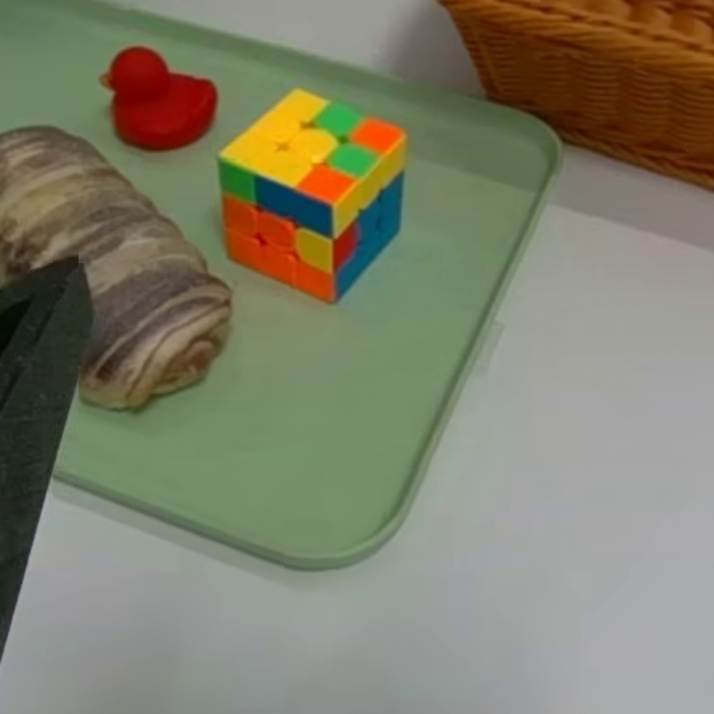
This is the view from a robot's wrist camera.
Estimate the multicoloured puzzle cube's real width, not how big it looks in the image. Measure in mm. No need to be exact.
83 mm
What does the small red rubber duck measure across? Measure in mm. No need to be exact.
51 mm
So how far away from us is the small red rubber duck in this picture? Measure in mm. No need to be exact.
482 mm
